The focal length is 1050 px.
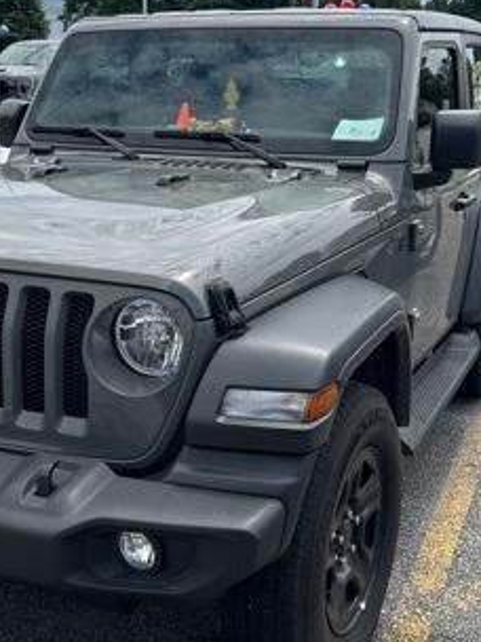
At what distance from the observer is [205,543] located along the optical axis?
2.28m

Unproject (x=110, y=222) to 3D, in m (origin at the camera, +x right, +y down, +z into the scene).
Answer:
(-0.36, -0.27, 2.86)

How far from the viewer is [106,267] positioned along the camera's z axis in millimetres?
2472

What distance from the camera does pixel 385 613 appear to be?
3.45 m

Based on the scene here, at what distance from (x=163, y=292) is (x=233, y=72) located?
174 cm

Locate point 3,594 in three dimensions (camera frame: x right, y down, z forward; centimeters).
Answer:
(-80, 92, 349)

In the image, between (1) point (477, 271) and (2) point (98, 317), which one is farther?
(1) point (477, 271)

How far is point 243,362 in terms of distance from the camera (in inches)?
95.4

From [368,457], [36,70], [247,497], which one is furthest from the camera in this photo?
[36,70]

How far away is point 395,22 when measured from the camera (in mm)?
3872

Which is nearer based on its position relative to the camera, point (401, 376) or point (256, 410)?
point (256, 410)

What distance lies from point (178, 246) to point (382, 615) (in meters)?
1.52

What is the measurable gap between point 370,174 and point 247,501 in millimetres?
1654

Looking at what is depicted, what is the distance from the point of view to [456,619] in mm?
3418

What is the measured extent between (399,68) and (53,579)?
2309 mm

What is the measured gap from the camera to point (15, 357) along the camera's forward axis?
8.25ft

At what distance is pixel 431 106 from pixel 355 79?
0.40 metres

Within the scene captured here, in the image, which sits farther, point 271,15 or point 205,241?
point 271,15

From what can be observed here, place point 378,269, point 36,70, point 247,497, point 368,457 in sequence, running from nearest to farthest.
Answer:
point 247,497 < point 368,457 < point 378,269 < point 36,70

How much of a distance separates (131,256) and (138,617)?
137 cm

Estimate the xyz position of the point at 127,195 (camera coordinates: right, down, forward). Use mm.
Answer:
(-353, -392, 3247)

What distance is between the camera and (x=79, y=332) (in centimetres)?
248

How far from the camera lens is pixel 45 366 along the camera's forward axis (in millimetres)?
2486
